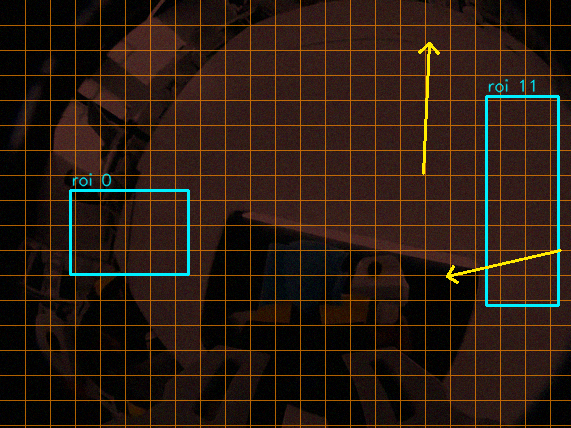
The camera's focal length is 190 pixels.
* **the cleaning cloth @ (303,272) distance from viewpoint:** 0.11 meters
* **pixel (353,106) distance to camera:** 0.17 meters
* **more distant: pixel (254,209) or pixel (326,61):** Pixel (326,61)
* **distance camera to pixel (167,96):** 3.00 meters
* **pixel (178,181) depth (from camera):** 0.26 meters
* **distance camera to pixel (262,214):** 0.17 meters
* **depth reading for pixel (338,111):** 0.17 meters
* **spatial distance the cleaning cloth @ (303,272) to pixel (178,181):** 0.27 meters
